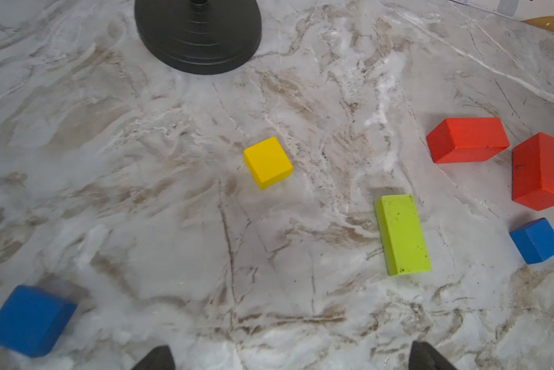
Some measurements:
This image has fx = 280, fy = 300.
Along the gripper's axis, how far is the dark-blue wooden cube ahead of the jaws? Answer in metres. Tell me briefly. 0.056 meters from the fingertips.
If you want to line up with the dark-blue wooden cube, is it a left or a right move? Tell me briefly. Left, no doubt.
